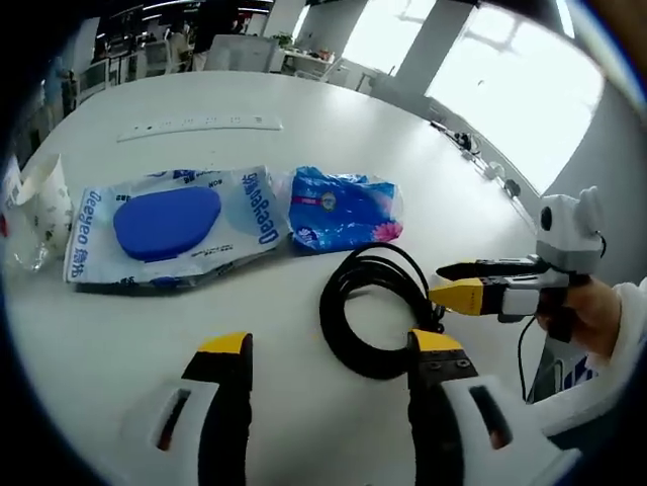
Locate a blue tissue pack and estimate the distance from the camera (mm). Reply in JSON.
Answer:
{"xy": [344, 208], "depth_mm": 219}

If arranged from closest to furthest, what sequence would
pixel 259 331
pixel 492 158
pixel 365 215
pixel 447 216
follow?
pixel 259 331
pixel 365 215
pixel 447 216
pixel 492 158

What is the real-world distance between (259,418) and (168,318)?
9.0 cm

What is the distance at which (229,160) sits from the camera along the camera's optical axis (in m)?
0.227

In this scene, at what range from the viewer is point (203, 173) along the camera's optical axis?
18.7 cm

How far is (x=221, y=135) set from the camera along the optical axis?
25.8cm

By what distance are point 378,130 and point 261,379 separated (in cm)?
56.7

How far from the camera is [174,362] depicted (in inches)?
3.68

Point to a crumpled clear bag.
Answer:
[35,208]

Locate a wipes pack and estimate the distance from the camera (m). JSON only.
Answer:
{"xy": [167, 223], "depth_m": 0.138}

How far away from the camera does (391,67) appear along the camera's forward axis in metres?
2.206

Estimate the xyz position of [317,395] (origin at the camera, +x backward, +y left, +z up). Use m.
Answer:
(-0.115, 0.008, -0.103)

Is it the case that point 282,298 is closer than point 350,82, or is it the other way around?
point 282,298

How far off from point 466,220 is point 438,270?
21.4 cm

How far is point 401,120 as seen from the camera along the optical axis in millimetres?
722

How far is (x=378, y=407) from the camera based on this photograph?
0.119 m

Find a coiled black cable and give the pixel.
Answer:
(374, 314)

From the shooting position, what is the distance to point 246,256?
0.147 meters

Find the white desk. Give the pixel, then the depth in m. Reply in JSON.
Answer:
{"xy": [404, 132], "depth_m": 0.603}

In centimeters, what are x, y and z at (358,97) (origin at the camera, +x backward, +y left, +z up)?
(-74.8, -11.9, 60.3)

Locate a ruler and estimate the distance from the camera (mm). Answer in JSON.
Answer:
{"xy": [202, 127], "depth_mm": 257}

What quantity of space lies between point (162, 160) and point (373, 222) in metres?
0.271

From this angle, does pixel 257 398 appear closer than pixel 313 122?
Yes
